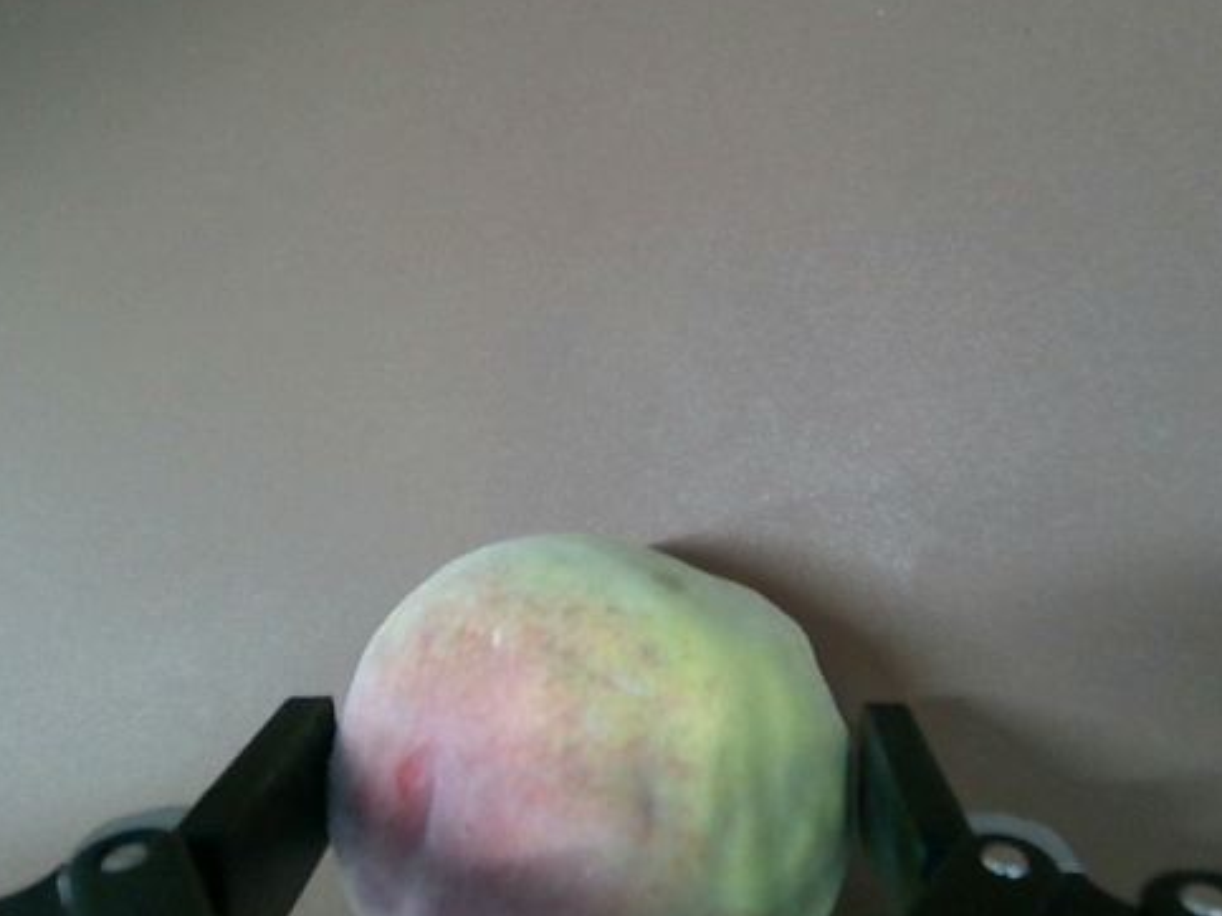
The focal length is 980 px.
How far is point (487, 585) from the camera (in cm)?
13.5
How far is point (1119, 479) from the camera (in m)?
0.156
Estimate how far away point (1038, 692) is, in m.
0.157
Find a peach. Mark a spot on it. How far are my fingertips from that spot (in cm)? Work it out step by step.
Where the fingertips would meet: pixel (609, 732), depth ~ 16.4 cm
Peach: pixel (593, 762), depth ~ 11.8 cm
Forward = object depth - fingertip depth = 11.8 - 16.4 = -4.6 cm
Right of the fingertips ~ 0.1 cm
Down from the fingertips ~ -1.3 cm
Straight-line distance = sqrt(forward**2 + right**2 + down**2) = sqrt((-4.6)**2 + 0.1**2 + (-1.3)**2) = 4.8 cm
